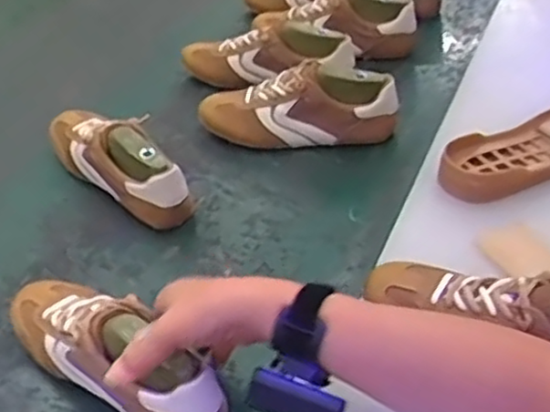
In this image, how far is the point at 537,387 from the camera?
1.422 feet

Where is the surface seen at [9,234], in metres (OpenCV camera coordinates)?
(-0.296, 0.032, 0.811)

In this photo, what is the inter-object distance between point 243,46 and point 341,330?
0.607 meters

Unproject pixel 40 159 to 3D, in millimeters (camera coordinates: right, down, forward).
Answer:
(-309, -62, 955)

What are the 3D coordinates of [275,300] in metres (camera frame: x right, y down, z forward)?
(0.001, 0.066, 0.501)

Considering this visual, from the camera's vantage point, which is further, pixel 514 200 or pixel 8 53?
pixel 8 53

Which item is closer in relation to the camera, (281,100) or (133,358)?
(133,358)

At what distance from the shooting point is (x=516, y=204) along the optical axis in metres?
0.720

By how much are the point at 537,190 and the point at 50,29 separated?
2.673 ft

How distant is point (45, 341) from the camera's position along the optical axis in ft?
2.091

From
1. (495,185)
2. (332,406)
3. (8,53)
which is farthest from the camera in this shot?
(8,53)

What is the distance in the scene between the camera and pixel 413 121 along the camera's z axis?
93.3 cm

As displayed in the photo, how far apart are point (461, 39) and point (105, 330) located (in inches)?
29.81

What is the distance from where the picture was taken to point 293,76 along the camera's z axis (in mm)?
884

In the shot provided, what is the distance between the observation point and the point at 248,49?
3.275 feet

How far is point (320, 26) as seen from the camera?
3.435 ft

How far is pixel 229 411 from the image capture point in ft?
1.975

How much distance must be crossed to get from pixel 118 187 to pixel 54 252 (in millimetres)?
102

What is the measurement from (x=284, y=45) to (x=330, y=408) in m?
0.593

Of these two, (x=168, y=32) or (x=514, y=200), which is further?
(x=168, y=32)

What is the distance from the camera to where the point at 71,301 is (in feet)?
2.179

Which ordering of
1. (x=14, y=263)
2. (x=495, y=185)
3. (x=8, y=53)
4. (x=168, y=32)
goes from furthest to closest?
(x=168, y=32), (x=8, y=53), (x=14, y=263), (x=495, y=185)

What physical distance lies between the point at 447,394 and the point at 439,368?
0.017 metres
